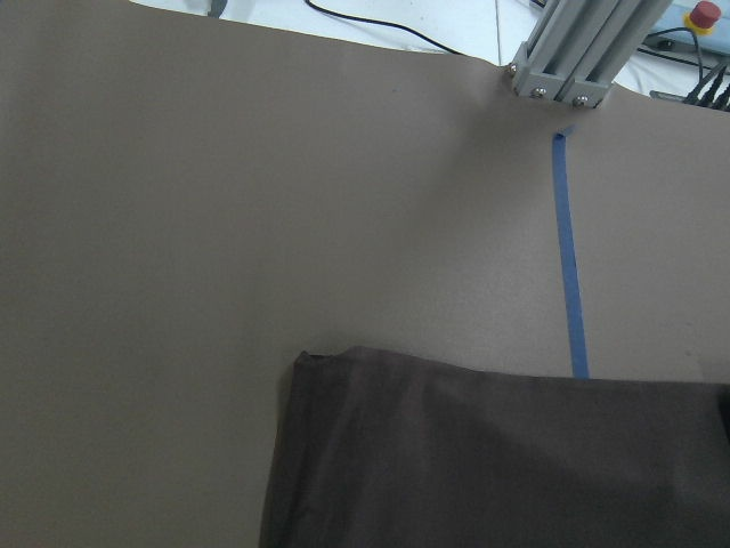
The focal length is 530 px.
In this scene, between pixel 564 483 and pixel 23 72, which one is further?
pixel 23 72

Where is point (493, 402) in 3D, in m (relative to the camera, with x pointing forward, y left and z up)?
(0.294, -0.071, -0.069)

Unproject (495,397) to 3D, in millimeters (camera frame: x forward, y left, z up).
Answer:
(295, -72, -67)

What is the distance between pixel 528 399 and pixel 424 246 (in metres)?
0.108

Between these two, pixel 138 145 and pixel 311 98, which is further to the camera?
pixel 311 98

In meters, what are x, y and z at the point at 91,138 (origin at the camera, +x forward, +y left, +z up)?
(0.323, 0.167, 0.084)

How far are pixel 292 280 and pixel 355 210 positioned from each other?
0.062 meters

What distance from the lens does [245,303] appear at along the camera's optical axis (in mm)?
296

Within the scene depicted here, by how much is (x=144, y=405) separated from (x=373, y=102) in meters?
0.245

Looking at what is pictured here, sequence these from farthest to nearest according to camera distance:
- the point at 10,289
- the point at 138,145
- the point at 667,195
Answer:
the point at 667,195 > the point at 138,145 > the point at 10,289

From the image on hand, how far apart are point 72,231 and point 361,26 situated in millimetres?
380

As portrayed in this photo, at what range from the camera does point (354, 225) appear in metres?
0.328

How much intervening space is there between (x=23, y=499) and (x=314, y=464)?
132mm

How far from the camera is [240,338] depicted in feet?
0.941

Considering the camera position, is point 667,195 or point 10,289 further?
point 667,195

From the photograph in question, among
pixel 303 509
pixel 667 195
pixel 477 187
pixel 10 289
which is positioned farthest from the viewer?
pixel 667 195

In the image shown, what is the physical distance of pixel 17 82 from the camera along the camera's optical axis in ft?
1.088

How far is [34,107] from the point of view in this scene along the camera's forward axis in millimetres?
326

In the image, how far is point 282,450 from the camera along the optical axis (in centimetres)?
26.6

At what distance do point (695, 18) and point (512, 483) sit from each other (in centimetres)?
56.8

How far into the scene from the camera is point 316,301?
0.303 metres

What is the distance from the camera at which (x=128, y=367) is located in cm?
27.1

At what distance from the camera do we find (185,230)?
1.010 feet
